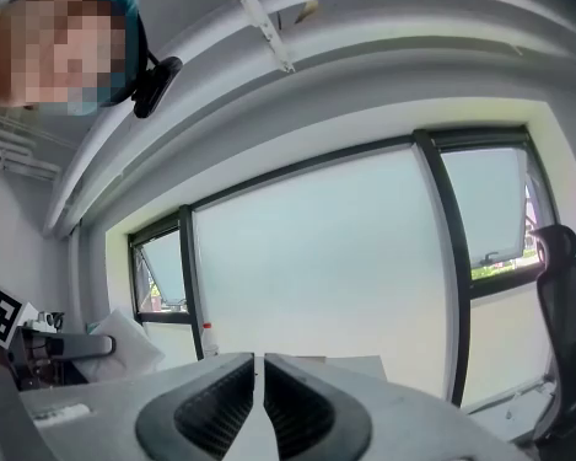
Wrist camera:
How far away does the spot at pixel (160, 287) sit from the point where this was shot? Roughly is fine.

1.43 m

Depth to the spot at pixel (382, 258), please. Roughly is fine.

0.98 m

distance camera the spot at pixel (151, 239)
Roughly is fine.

1.45 m

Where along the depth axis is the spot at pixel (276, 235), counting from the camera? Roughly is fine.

1.18 m

